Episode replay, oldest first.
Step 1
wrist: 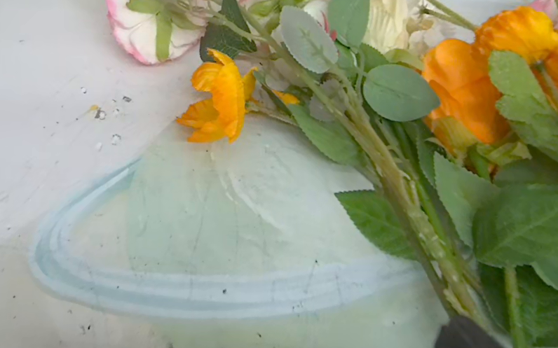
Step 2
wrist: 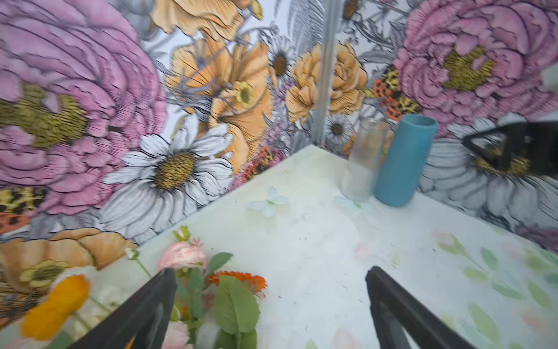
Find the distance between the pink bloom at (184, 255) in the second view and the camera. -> About 0.347 m.
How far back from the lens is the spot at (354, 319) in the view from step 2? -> About 0.338 m.
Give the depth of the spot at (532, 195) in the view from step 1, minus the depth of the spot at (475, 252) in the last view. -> -0.180 m.
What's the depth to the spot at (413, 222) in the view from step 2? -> About 0.493 m.
